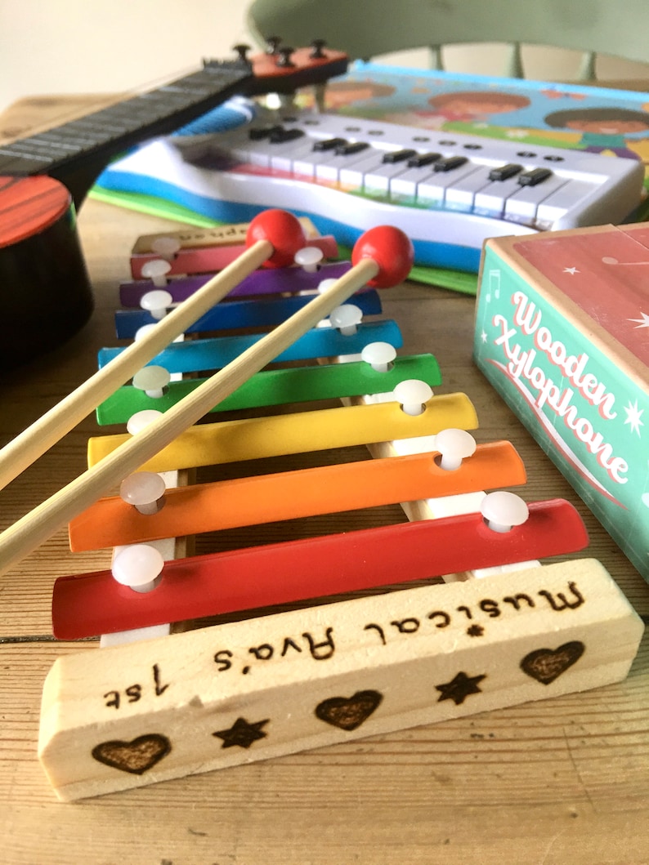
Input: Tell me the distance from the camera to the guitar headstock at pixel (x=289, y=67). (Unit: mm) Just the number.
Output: 665
